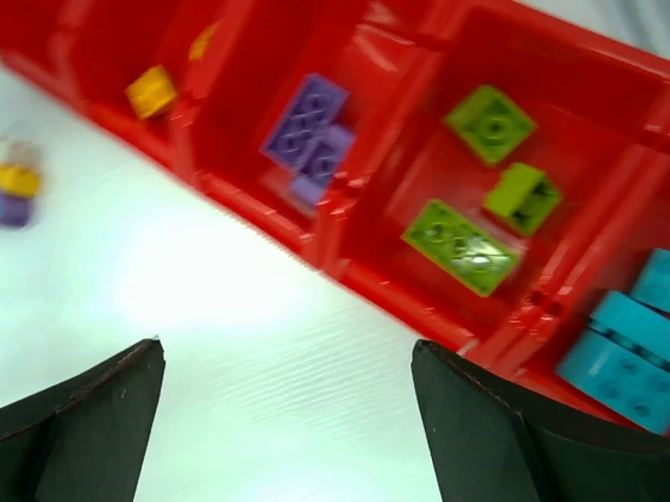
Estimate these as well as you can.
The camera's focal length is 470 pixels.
> whats the distance to the yellow lego seen at <150, 94> from the gripper fingers
30.2 cm
> do i go right to grab the lime green brick seen at <475, 258>? Return a boolean.
True
> Are the gripper fingertips closer than 30 cm to the cyan lego seen at <607, 371>? Return a boolean.
True
> Tell me how much farther the gripper must advance to line up with the lime green brick seen at <475, 258>.
12.1 cm
